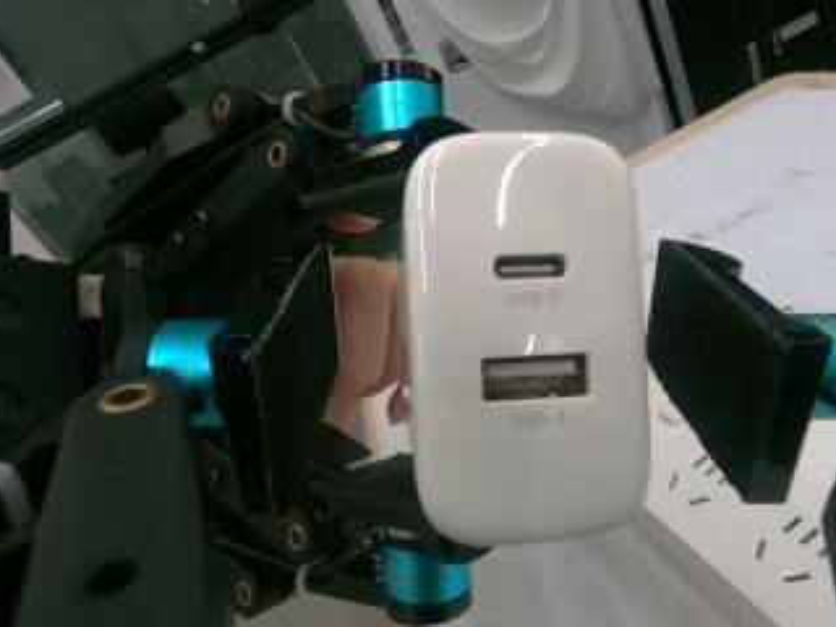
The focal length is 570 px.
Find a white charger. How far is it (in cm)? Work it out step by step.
Location: (521, 215)
Opposite edges: (513, 134), (537, 538)
Size in the image = √((537 − 513)² + (538 − 134)²) = 405 px
Real size ≈ 5.0 cm
Distance from the camera = focal length × real size / size in the image = 570 × 5.0 / 405 = 7.0 cm
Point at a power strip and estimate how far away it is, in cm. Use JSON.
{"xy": [743, 547], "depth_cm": 19.3}
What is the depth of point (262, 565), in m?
0.114
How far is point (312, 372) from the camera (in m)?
0.088
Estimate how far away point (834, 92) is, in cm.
52.4
